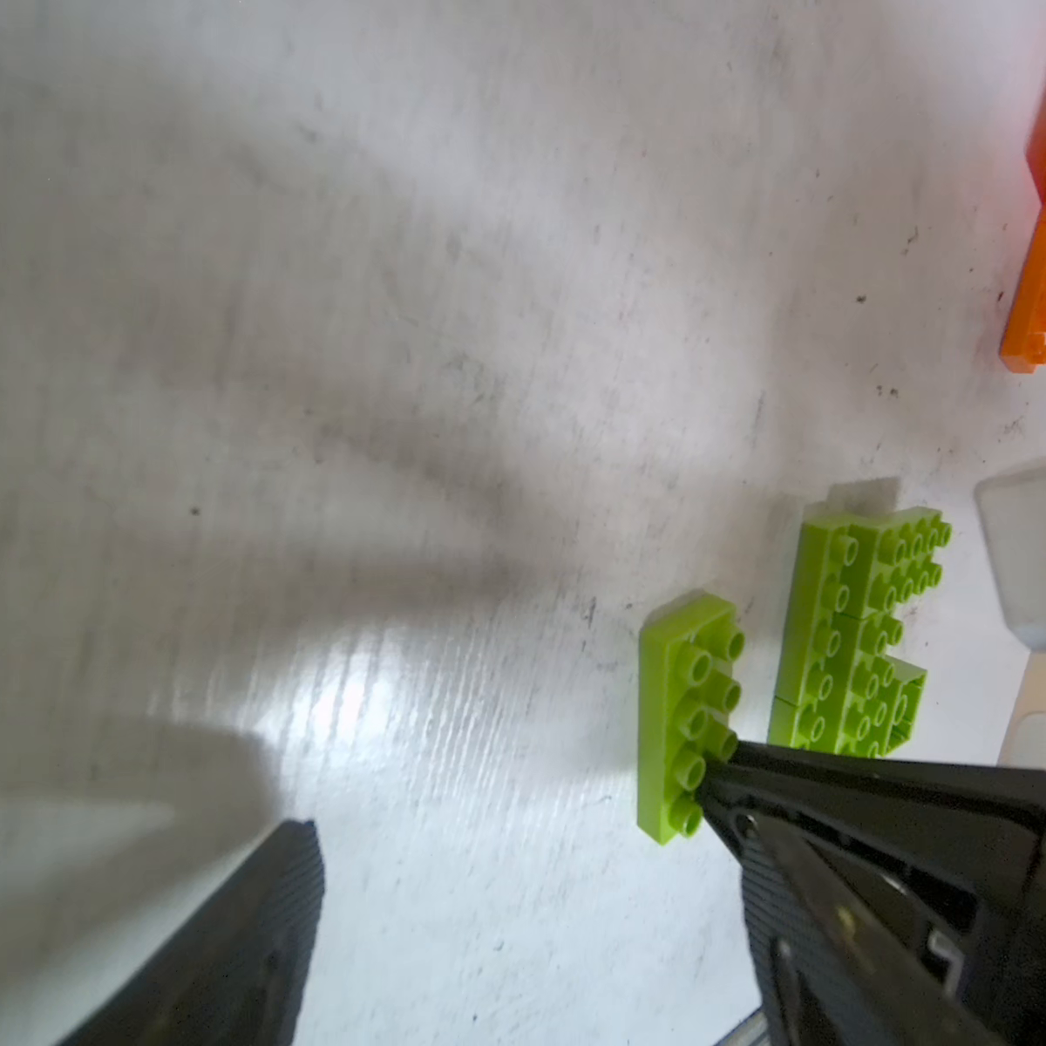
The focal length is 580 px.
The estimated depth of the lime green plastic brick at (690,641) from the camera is 15.8 cm.
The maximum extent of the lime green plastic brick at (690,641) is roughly 6.3 cm.
